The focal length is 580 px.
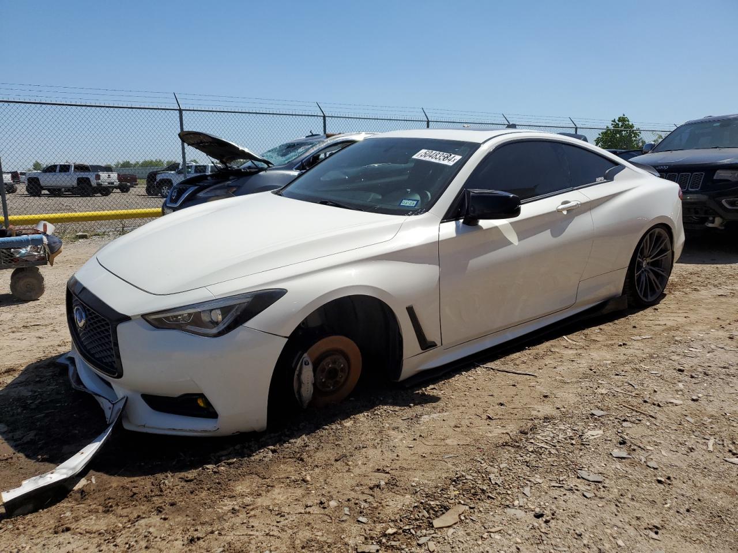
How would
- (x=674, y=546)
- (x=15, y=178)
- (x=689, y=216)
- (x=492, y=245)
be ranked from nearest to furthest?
(x=674, y=546)
(x=492, y=245)
(x=689, y=216)
(x=15, y=178)

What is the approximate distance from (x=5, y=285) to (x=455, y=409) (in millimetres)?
5442

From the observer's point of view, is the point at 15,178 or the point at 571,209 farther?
the point at 15,178

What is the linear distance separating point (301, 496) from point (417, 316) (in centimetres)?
115

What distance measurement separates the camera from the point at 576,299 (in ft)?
13.6

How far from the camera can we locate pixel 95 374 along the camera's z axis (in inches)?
119

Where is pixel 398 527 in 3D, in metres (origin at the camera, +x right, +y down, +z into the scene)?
(0.11, 0.96, 2.21)

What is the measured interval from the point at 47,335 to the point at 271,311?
9.07 ft

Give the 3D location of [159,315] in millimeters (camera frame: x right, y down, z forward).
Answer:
(-930, 173, 2582)

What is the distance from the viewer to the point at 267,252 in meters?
2.86

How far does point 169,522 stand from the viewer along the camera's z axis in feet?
7.43

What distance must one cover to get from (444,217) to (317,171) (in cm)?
133

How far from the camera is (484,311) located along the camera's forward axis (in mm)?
3518

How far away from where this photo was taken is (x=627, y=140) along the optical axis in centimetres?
2050

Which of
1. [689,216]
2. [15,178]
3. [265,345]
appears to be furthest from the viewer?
[15,178]

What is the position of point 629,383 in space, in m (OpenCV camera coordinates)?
(1.56, 0.64, 3.48)

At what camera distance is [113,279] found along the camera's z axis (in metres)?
2.95

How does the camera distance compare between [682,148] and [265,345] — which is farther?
[682,148]

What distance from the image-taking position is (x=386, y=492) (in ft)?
7.98

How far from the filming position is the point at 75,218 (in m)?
10.1

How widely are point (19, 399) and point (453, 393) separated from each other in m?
2.49

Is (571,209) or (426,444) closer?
(426,444)

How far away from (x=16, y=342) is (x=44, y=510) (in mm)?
2434
